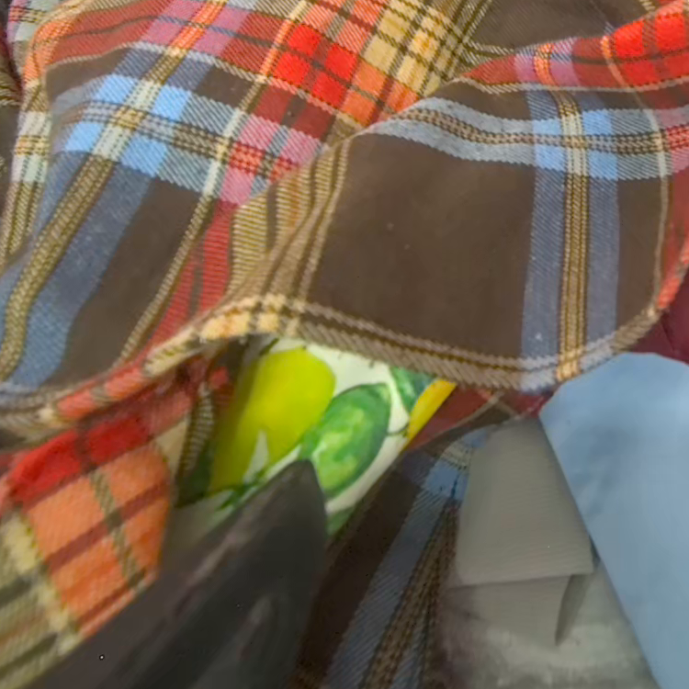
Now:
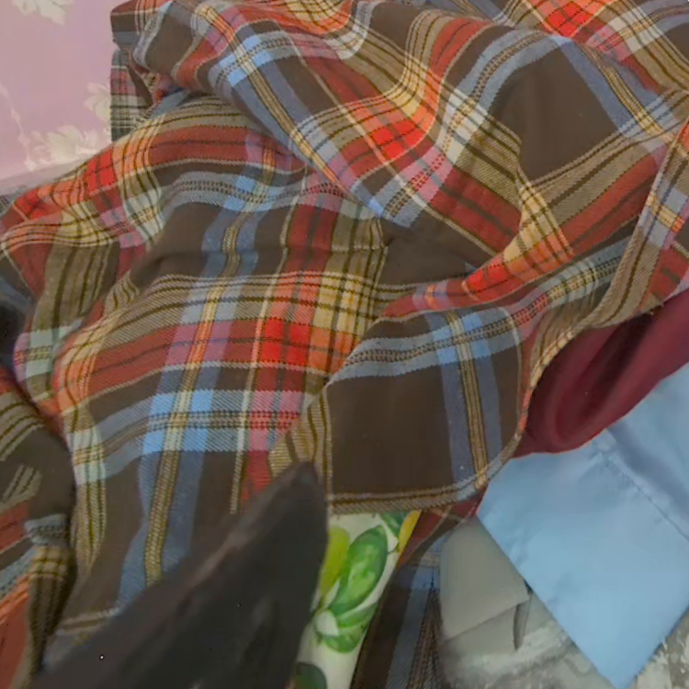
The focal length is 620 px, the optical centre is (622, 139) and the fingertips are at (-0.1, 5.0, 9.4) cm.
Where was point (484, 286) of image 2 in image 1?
[640, 52]
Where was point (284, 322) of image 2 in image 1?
[321, 38]
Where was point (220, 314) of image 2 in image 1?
out of view
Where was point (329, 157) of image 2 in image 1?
out of view
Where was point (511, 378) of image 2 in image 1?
[646, 223]
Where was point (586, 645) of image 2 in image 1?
[670, 685]
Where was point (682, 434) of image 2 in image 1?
out of view
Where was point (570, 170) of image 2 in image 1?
out of view
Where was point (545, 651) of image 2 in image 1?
[601, 666]
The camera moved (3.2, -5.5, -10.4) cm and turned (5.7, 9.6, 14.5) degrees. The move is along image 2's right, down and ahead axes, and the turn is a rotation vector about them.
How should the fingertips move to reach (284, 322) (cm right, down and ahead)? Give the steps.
Same point in image 1: (321, 38)
Lens distortion: small, but non-square pixels can throw off triangulation
Estimated depth ≈ 24.8 cm
Right of the camera ≈ -13.6 cm
Down from the camera ≈ 6.9 cm
Offset = (right, down, depth) - fingertips = (-13.6, 6.9, 24.8) - (-0.1, 5.0, 9.4) = (-13.5, 1.9, 15.4) cm
Is that point where the fingertips would close? no
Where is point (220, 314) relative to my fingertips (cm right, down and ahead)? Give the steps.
Same point in image 1: out of view, so can't triangulate
Estimated depth ≈ 24.6 cm
Right of the camera ≈ -16.0 cm
Down from the camera ≈ 6.5 cm
Offset = (right, down, depth) - fingertips = (-16.0, 6.5, 24.6) - (-0.1, 5.0, 9.4) = (-15.9, 1.5, 15.2) cm
Is that point where the fingertips would close? no
